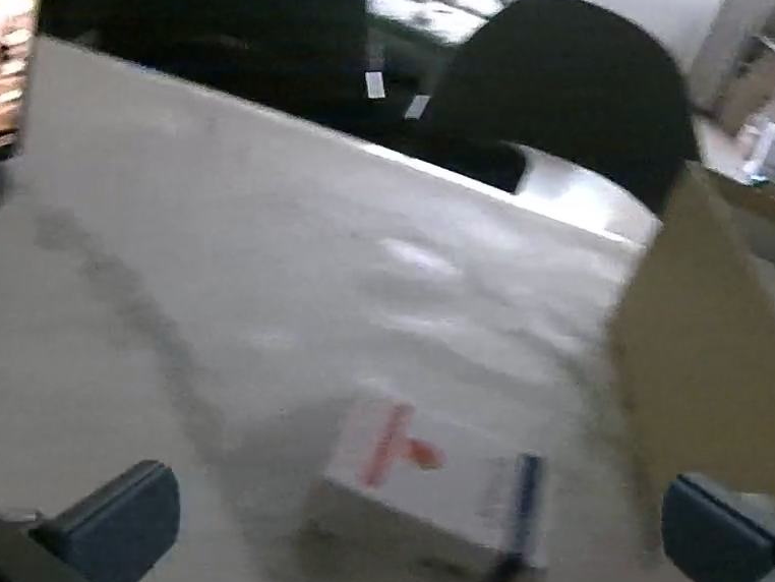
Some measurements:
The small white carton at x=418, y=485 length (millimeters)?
83
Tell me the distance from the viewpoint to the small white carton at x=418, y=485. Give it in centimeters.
26
